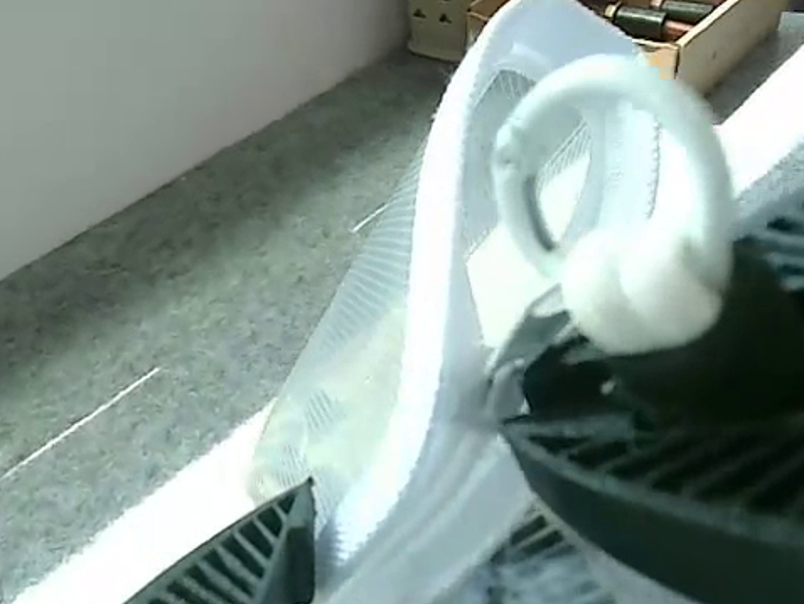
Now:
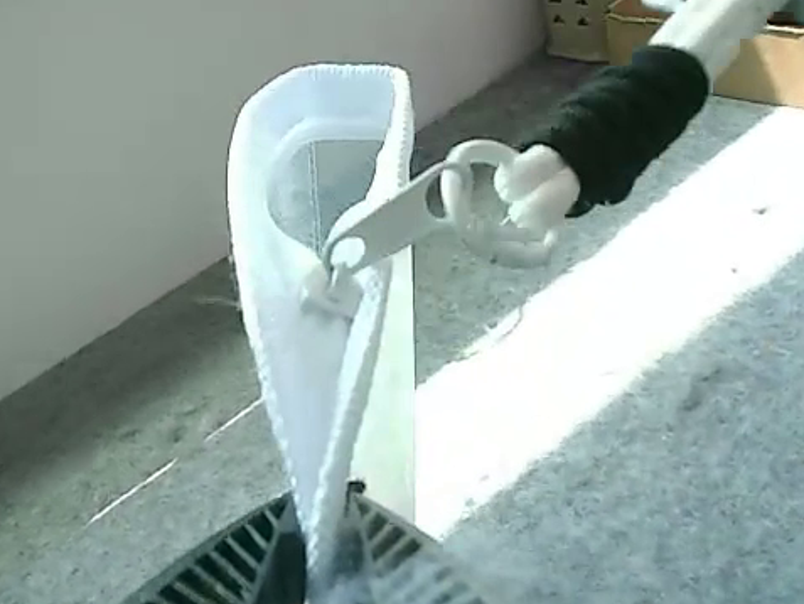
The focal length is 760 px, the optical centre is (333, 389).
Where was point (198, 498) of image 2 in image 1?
out of view
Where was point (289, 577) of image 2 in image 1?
on the gripper
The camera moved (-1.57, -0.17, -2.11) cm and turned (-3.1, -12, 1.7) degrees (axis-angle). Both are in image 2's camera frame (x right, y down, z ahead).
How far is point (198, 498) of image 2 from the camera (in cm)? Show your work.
In image 1: out of view, so can't triangulate
Depth ≈ 56.9 cm
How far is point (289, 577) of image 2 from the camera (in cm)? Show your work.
In image 1: it moves with the camera, so can't triangulate
Depth ≈ 12.0 cm
